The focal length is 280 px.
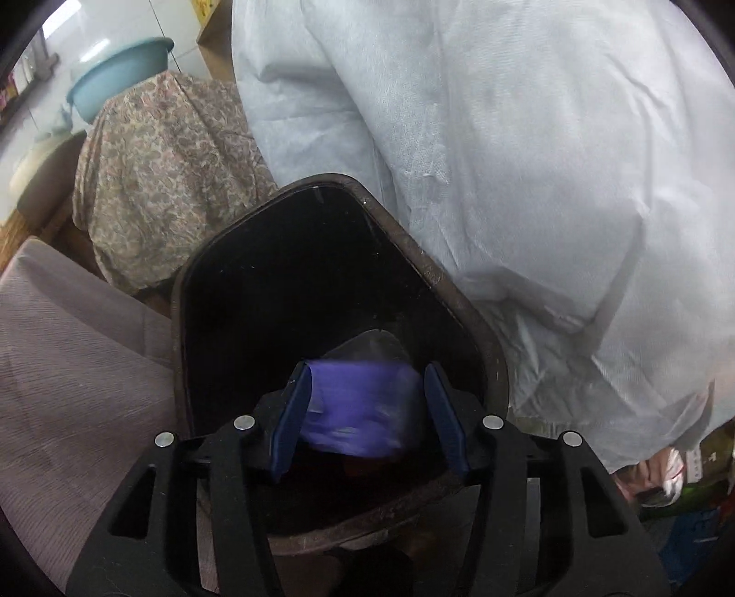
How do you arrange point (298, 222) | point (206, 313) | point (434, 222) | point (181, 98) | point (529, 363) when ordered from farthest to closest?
point (181, 98), point (298, 222), point (206, 313), point (529, 363), point (434, 222)

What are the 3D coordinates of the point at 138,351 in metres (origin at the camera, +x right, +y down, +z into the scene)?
(-0.225, 0.054, 0.203)

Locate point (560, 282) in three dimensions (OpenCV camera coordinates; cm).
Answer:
(8.7, -0.6, 10.7)

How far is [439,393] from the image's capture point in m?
0.09

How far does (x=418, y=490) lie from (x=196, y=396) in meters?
0.17

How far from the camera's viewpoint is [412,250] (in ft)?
0.60

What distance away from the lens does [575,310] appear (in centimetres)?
11.5

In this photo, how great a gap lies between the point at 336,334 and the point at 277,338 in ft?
0.36

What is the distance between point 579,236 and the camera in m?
0.09

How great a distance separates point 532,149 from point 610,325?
8.6cm

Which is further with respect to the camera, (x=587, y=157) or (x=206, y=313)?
(x=206, y=313)

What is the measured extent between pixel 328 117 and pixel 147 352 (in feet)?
1.08

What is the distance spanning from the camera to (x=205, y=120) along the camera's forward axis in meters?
0.48

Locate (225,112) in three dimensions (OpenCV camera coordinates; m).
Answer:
(-0.347, -0.443, 0.512)

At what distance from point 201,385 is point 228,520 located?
7.12 inches

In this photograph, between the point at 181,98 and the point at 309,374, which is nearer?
the point at 309,374

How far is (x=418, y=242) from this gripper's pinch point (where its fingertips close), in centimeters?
10.6

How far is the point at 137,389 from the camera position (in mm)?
164

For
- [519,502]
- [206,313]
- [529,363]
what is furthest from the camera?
[206,313]

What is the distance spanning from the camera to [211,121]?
49.7cm

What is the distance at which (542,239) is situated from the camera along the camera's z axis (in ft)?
0.33

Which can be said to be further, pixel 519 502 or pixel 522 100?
pixel 522 100

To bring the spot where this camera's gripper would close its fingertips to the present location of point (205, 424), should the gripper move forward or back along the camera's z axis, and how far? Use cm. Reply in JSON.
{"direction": "forward", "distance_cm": 3.3}

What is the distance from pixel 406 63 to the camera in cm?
12.3

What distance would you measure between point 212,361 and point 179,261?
57.5 centimetres

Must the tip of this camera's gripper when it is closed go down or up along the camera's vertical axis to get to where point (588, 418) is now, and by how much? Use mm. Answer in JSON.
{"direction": "down", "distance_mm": 54}

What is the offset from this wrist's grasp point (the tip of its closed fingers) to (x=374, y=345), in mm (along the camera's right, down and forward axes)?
(7, 49, 351)
